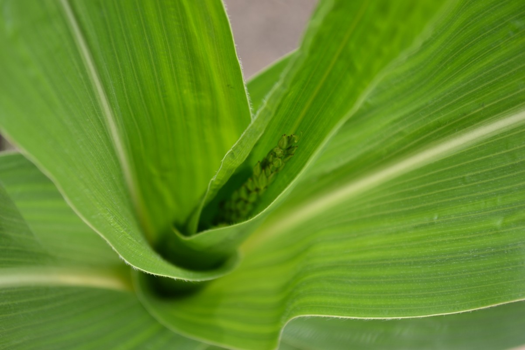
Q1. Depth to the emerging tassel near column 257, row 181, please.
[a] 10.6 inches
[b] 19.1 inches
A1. [a]

